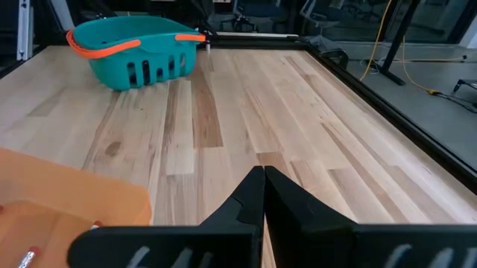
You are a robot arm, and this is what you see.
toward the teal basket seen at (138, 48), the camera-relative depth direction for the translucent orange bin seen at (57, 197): farther
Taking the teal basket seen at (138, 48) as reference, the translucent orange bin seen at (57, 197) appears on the left side in the photo.
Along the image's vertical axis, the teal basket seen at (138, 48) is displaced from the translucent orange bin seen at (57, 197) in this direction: up.
